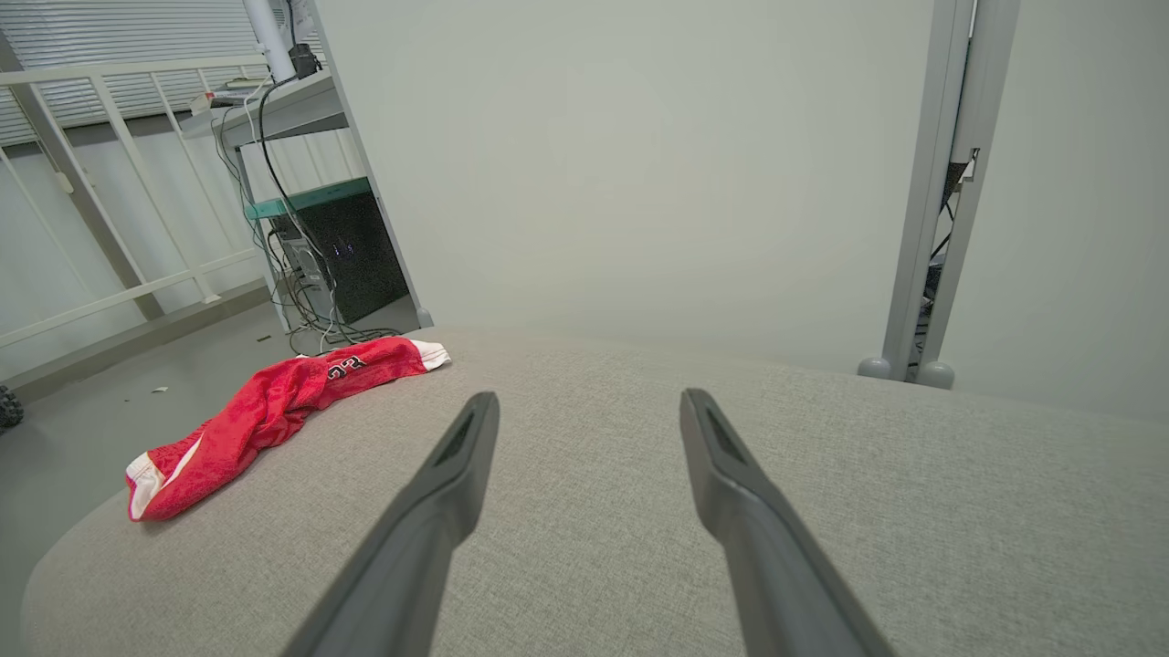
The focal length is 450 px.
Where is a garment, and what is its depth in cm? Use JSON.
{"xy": [184, 468], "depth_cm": 35.9}
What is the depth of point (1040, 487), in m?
0.238
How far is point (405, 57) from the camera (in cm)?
77.8
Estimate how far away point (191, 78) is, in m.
1.971
